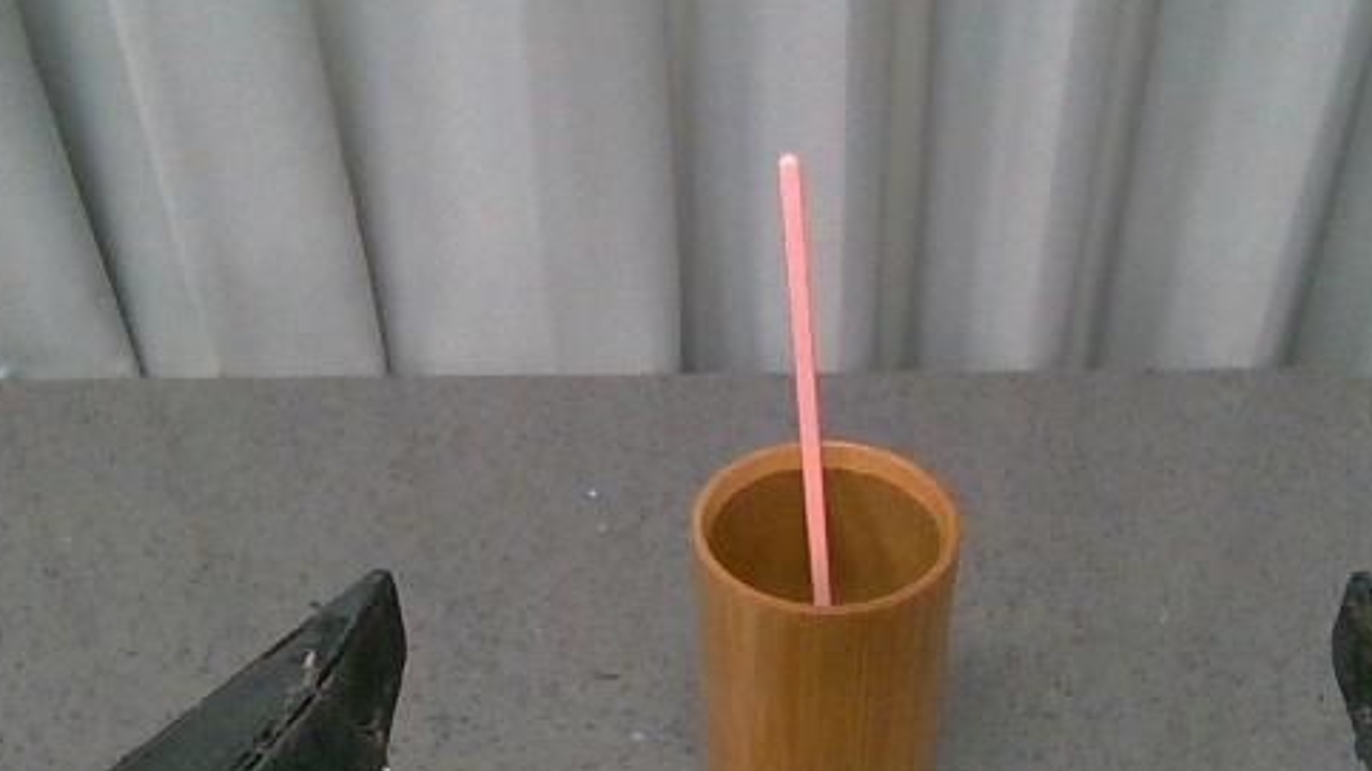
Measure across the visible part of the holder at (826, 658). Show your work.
Real span ~ 7.4 cm
Opposite edges: (704, 664), (943, 664)
Span in the image = 943 - 704 = 239 px
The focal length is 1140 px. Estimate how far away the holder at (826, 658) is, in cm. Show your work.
Depth = focal length * real span / span in the image = 1140 * 7.4 / 239 = 35.3 cm
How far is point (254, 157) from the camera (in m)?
0.586
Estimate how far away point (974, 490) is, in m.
0.579
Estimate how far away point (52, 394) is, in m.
0.650
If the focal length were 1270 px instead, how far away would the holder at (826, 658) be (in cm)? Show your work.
Depth = focal length * real span / span in the image = 1270 * 7.4 / 239 = 39.3 cm
